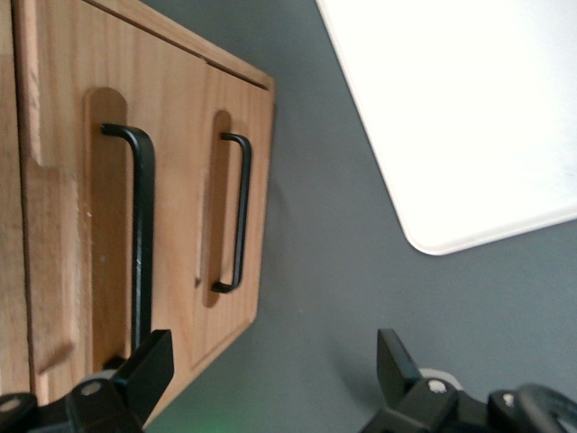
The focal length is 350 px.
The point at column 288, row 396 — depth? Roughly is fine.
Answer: Depth: 54cm.
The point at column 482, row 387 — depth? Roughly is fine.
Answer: Depth: 43cm.
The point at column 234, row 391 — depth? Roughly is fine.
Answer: Depth: 57cm.
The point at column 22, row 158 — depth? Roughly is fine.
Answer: Depth: 18cm.
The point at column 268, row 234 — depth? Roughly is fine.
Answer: Depth: 51cm.
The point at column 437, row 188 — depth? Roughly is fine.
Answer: Depth: 41cm.
